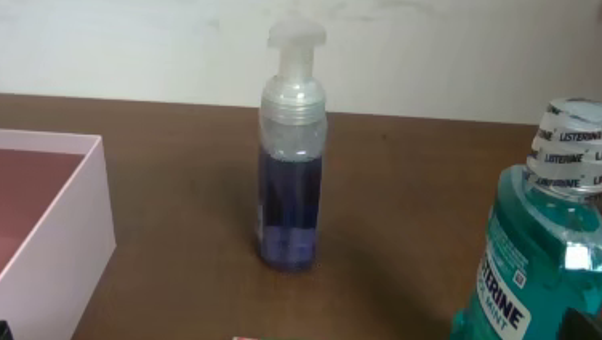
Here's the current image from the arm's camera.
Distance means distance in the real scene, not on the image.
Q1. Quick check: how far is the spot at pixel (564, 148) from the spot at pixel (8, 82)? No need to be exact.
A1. 62 centimeters or so.

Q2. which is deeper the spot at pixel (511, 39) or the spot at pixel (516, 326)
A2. The spot at pixel (511, 39) sits farther back.

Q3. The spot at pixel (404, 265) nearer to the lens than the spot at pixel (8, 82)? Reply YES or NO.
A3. YES

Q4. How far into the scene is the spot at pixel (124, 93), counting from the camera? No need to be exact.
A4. Approximately 62 centimeters.

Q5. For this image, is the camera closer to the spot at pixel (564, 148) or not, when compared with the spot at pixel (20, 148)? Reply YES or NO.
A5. YES

